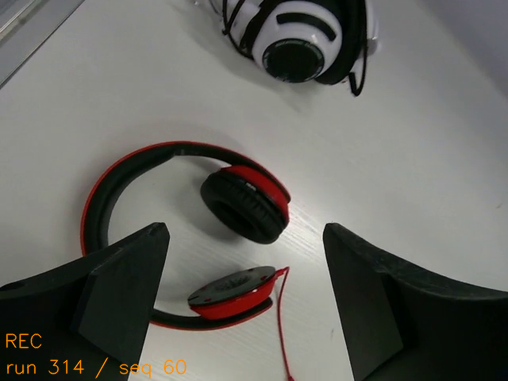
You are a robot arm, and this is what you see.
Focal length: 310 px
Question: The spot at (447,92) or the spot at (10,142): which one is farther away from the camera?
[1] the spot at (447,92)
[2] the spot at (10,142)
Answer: 1

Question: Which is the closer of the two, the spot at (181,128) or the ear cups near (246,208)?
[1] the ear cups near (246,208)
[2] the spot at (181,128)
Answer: 1

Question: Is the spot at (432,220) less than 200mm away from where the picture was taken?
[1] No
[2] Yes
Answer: 1

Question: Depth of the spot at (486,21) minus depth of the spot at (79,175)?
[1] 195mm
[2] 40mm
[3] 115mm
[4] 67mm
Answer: 1

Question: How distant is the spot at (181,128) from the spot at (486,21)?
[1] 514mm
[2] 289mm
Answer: 1

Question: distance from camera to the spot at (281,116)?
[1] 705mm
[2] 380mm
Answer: 2

